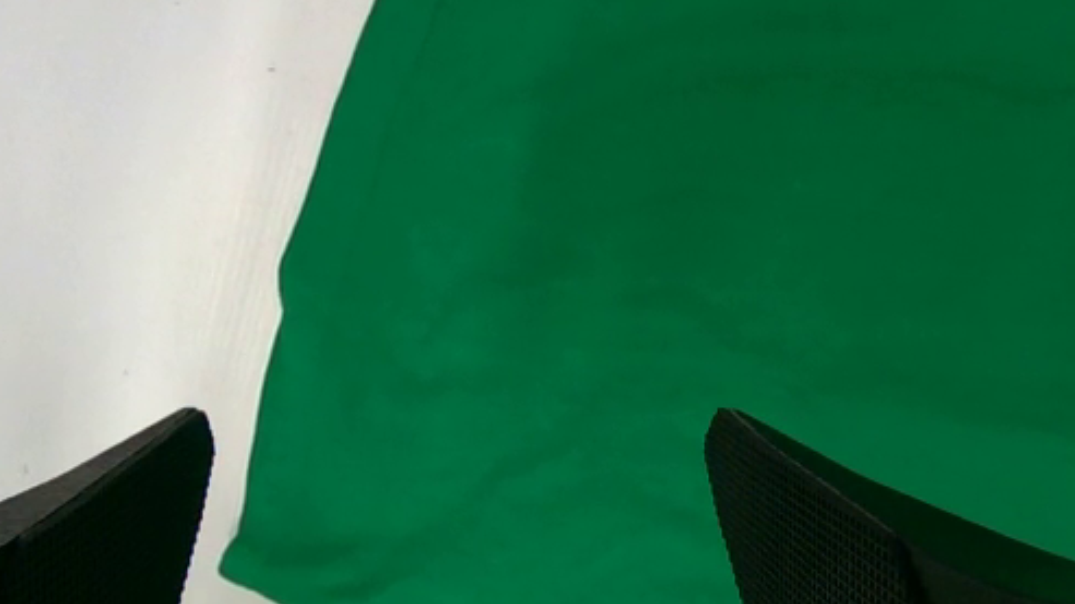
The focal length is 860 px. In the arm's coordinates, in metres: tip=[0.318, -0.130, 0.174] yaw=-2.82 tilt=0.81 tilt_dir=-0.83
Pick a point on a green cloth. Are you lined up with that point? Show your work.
Green cloth: at (766, 112)
Spot straight below the gripper: (642, 323)
Gap right in the picture ≈ 0.037 m
Gap up in the picture ≈ 0.071 m
Picture right, in the arm's axes = (cos(yaw), sin(yaw)) = (cos(-2.82), sin(-2.82)) = (-0.949, -0.316)
Picture up, in the arm's axes = (-sin(yaw), cos(yaw)) = (0.316, -0.949)
Move = gap right * picture right + gap up * picture up = 0.037 * (-0.949, -0.316) + 0.071 * (0.316, -0.949) = (-0.013, -0.079) m
Goal = tip + move = (0.318, -0.130) + (-0.013, -0.079) = (0.305, -0.209) m
Length of the move = sqrt((-0.013)^2 + (-0.079)^2) = 0.080 m
Lined up (within 0.02 m)? 0.080 >= 0.02, so no
